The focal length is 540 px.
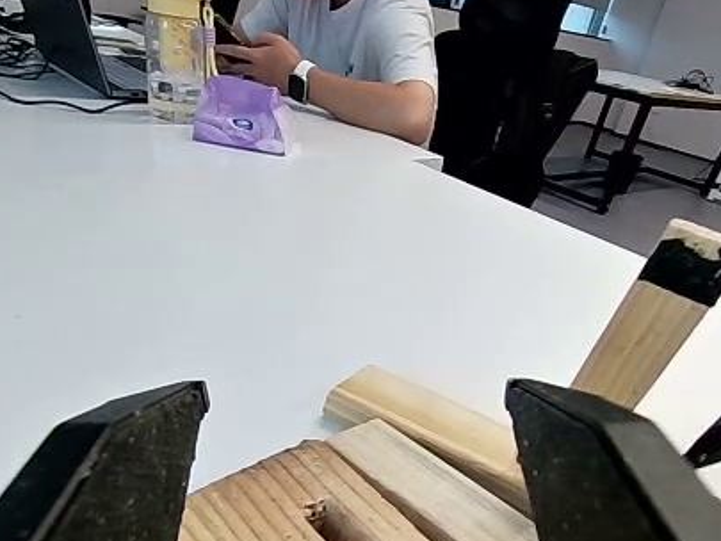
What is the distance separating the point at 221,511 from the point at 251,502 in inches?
0.46

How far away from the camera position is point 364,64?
40.51 inches

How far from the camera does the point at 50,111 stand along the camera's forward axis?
74.5 centimetres

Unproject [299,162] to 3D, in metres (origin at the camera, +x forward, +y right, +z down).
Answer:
(0.721, -0.078, -0.135)

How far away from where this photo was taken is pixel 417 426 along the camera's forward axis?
9.47 inches

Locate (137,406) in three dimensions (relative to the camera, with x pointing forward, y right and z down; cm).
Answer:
(7.5, -3.2, 2.0)

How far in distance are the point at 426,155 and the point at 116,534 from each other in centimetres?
85.0

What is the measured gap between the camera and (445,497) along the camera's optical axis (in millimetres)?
200

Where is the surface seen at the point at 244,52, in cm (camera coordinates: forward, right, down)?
(93.5, -18.9, -34.6)

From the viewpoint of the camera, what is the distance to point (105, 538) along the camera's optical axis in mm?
60

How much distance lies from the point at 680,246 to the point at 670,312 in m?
0.021

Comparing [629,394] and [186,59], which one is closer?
[629,394]

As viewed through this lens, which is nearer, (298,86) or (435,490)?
(435,490)

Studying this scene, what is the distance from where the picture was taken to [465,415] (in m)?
0.253

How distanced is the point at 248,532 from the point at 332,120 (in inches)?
34.91

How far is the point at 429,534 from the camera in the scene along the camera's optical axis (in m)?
0.187

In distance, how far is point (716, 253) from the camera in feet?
0.573

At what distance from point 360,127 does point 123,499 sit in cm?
93.6

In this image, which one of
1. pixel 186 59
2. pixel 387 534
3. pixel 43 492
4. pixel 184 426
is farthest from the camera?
pixel 186 59

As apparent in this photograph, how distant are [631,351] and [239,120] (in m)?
0.622

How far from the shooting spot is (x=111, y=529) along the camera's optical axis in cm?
6.1

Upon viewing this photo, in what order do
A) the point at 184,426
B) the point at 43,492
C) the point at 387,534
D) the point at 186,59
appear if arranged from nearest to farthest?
the point at 43,492
the point at 184,426
the point at 387,534
the point at 186,59

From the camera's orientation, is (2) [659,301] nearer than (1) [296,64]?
Yes
